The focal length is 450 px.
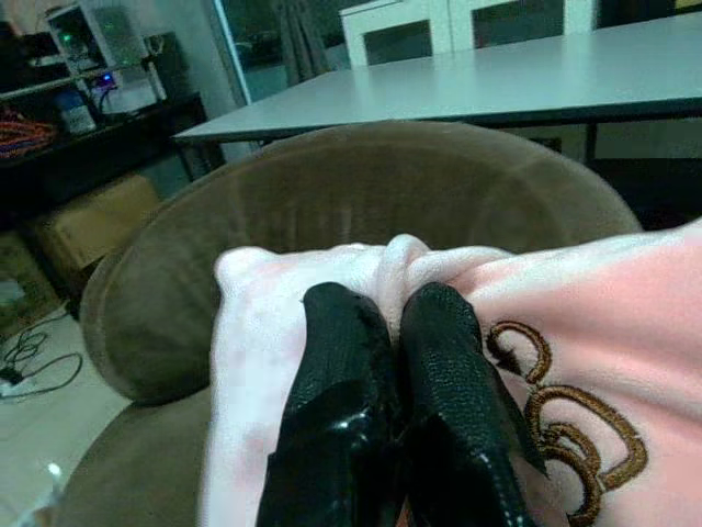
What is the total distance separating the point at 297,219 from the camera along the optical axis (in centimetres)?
71.3

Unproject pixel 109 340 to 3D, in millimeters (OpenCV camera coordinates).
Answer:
(-385, 131, 715)

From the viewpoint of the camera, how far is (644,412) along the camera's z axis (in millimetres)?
85

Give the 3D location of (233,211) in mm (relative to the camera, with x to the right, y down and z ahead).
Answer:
(-197, -81, 756)

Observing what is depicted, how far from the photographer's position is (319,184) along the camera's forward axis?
2.282 ft

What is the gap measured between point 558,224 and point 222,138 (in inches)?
31.40

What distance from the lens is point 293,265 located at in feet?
0.424

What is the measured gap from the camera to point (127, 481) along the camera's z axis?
0.620 m

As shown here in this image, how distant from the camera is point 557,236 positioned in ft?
1.423

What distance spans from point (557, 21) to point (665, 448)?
4.039ft

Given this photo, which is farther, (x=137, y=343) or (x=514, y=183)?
(x=137, y=343)

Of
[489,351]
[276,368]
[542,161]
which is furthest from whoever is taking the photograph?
[542,161]

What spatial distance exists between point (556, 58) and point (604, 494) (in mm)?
949

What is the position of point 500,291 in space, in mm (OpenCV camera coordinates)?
(34, 7, 100)

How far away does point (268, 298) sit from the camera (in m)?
0.126

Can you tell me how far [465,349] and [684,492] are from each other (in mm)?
53

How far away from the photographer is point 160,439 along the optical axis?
681 mm

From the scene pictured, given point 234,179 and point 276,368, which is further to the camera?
point 234,179

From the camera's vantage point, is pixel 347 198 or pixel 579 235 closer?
pixel 579 235

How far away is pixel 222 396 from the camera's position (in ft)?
0.414

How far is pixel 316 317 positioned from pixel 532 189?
0.464 m

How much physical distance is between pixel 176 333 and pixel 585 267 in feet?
2.459

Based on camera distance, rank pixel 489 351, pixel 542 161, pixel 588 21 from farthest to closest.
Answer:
pixel 588 21 > pixel 542 161 > pixel 489 351
